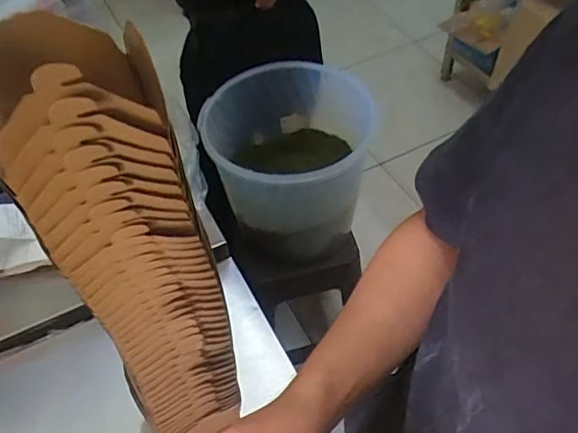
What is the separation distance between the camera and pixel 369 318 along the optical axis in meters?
0.443

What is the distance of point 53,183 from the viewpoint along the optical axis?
31.5 cm

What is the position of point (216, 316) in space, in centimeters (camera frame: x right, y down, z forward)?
(-6.5, 9.0, 47.4)

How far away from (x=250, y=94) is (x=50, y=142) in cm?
85.4

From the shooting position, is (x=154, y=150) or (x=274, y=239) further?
(x=274, y=239)

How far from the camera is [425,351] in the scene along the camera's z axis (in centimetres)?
40.0

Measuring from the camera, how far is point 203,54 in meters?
1.095

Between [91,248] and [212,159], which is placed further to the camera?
[212,159]

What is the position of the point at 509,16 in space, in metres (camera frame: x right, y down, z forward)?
(0.735, -0.668, 1.757)

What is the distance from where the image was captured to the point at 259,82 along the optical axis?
1.113 m

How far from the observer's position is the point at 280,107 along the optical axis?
121.3 cm

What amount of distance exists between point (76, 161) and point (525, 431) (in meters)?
0.294

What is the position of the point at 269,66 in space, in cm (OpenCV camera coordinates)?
(-4.2, -31.6, 110.7)

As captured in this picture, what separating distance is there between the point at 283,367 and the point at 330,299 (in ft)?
1.910

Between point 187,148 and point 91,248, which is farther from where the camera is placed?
point 187,148

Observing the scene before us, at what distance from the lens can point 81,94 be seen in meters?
0.284

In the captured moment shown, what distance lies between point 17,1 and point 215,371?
1161mm

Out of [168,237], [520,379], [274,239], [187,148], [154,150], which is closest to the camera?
[520,379]

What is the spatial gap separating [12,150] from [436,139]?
193.8cm

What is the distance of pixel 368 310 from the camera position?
0.449 m

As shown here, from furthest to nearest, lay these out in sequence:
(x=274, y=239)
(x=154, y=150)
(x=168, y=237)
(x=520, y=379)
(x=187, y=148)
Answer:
(x=274, y=239)
(x=187, y=148)
(x=168, y=237)
(x=154, y=150)
(x=520, y=379)

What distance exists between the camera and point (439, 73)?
2.098 m
